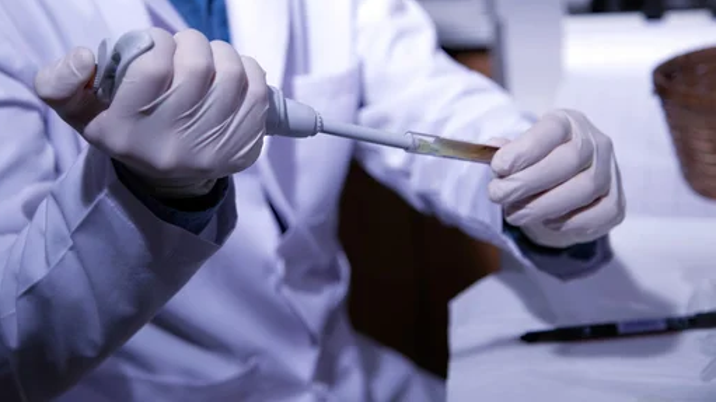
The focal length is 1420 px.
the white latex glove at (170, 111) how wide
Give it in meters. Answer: It's about 0.088 m across.
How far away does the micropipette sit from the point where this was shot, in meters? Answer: Around 0.790 m.
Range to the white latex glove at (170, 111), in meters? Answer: The depth is 0.751 m.
